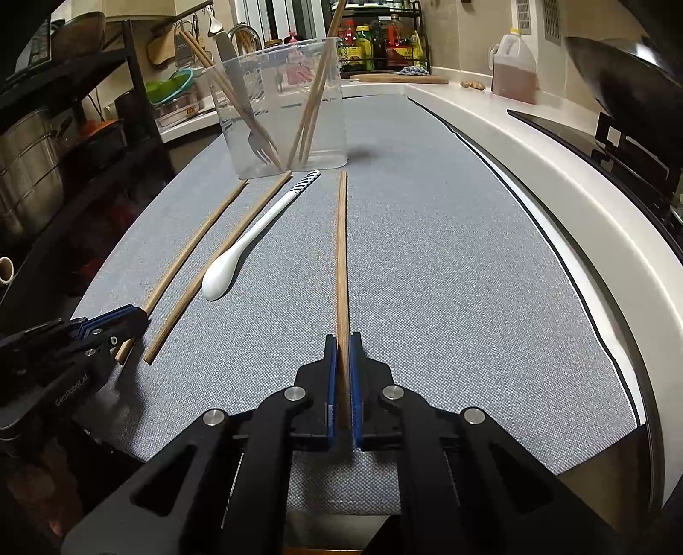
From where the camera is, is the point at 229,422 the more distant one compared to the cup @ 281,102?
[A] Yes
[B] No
[B]
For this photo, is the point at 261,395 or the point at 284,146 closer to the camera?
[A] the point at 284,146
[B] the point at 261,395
[B]
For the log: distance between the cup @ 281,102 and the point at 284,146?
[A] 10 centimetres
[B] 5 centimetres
[B]
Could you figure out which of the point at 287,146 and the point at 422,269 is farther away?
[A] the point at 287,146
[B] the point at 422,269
[A]
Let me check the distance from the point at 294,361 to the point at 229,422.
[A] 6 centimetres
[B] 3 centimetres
[A]
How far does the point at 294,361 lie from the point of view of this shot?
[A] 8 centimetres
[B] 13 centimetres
[B]
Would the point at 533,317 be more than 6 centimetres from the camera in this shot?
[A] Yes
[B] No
[A]
